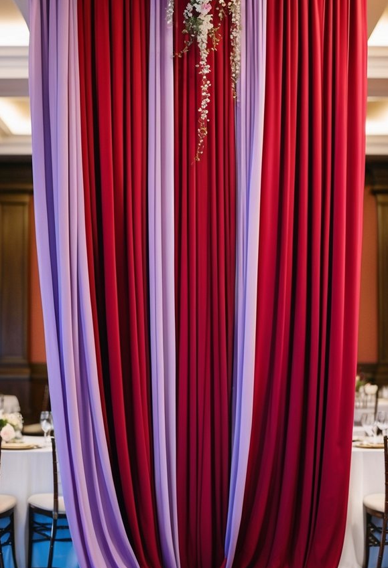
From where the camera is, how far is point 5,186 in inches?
461

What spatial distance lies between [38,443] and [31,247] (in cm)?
563

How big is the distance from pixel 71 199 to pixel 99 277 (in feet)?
1.60

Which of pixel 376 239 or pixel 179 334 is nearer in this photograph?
pixel 179 334

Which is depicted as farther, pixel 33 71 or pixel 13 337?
pixel 13 337

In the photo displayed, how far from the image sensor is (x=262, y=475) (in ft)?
15.7

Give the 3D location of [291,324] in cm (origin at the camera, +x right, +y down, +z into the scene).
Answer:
(58, 24, 491)

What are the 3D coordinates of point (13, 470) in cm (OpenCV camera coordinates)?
(-135, 140, 626)

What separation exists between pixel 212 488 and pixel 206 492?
56mm

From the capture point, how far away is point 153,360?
481 cm

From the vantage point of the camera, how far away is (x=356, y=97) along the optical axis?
194 inches

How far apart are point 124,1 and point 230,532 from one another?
10.4 ft

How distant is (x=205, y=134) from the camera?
486 centimetres

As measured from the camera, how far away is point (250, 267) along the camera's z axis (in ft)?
15.6

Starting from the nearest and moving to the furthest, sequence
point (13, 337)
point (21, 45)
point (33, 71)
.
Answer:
point (33, 71) → point (21, 45) → point (13, 337)

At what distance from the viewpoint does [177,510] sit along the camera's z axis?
4843mm

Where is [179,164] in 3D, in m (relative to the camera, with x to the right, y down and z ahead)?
(-0.08, -0.72, 4.94)

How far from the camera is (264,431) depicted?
487 centimetres

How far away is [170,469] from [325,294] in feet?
4.49

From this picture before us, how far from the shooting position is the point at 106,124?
4.81 metres

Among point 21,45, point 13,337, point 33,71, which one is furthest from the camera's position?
point 13,337

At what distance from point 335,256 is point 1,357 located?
25.6ft

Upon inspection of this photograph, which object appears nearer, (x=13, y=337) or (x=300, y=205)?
(x=300, y=205)
